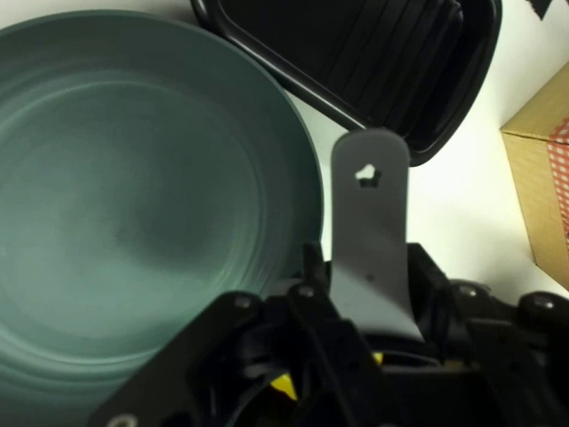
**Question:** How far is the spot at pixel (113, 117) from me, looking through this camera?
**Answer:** 24.3 centimetres.

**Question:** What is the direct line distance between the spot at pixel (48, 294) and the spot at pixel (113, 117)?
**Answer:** I'd say 11.3 centimetres.

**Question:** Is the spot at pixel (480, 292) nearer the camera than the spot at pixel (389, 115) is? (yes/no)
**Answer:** yes

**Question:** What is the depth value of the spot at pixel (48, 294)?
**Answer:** I'd estimate 25.9 centimetres.

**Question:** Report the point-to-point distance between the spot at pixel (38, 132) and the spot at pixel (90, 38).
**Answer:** The distance is about 5.8 centimetres.

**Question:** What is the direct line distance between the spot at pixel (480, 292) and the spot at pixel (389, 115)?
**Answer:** They're about 25.1 centimetres apart.

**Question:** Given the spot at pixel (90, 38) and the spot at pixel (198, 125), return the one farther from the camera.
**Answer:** The spot at pixel (198, 125) is further.

